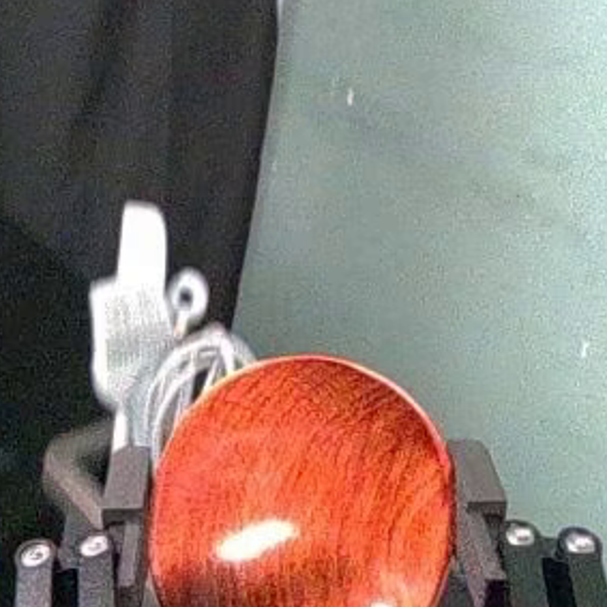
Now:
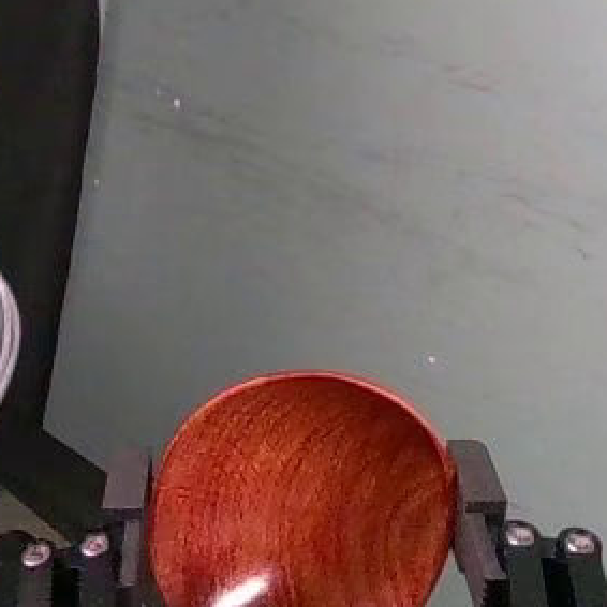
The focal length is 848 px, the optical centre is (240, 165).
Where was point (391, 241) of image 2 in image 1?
[549, 239]
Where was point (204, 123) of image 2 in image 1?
[374, 117]
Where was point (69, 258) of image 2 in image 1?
[248, 228]
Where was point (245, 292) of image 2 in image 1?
[409, 273]
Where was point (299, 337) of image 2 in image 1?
[458, 317]
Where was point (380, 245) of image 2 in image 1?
[538, 242]
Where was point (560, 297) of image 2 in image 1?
out of view
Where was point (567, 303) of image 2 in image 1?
out of view
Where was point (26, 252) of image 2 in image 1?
[211, 223]
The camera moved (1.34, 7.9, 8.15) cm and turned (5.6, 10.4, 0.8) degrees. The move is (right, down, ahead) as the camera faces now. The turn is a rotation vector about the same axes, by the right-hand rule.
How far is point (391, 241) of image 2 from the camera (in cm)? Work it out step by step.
In image 1: (549, 239)
Lens distortion: small
Without the rotation = (549, 239) rotated by (-5.6, -10.4, -0.8) degrees = (388, 315)
Shift in y = 315 - 241 = 74 px
Pixels from centre = 315 - 165 = 150 px
Depth = (focal length * move down - pixels from centre * move ahead) / shift = (848 * 7.9 - 150 * 8.15) / 74 = (6699.2 - 1222.5) / 74 = 5476.7 / 74 = 74.0 cm
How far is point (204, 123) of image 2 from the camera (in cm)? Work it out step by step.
In image 1: (374, 117)
Lens distortion: small
Without the rotation = (374, 117) rotated by (-5.6, -10.4, -0.8) degrees = (219, 199)
Shift in y = 199 - 123 = 76 px
Pixels from centre = 199 - 165 = 34 px
Depth = (focal length * move down - pixels from centre * move ahead) / shift = (848 * 7.9 - 34 * 8.15) / 76 = (6699.2 - 277.1) / 76 = 6422.1 / 76 = 84.5 cm
